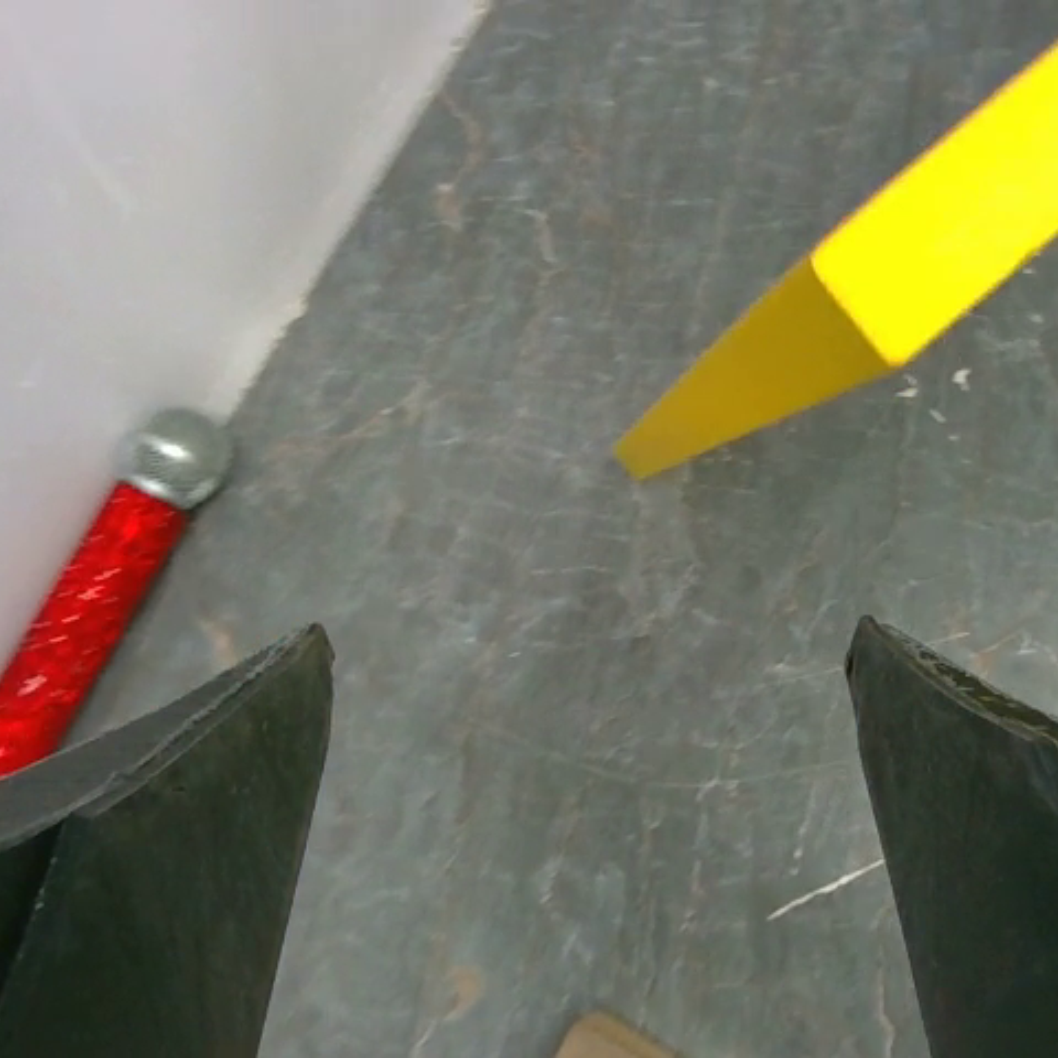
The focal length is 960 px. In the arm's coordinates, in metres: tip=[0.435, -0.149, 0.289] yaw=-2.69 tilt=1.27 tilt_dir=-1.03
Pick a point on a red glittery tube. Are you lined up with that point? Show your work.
Red glittery tube: at (29, 710)
Going straight down, the gripper lands at: (773, 811)
Offset right in the image ≈ -0.341 m
Offset up in the image ≈ 0.050 m
Image right, in the arm's axes = (cos(yaw), sin(yaw)) = (cos(-2.69), sin(-2.69)) = (-0.900, -0.436)
Image up, in the arm's axes = (-sin(yaw), cos(yaw)) = (0.436, -0.900)
Move = offset right * image right + offset up * image up = -0.341 * (-0.900, -0.436) + 0.050 * (0.436, -0.900) = (0.329, 0.104) m
Goal = tip + move = (0.435, -0.149) + (0.329, 0.104) = (0.764, -0.045) m
Length of the move = sqrt(0.329^2 + 0.104^2) = 0.345 m
Lined up (within 0.02 m)? 0.345 >= 0.02, so no
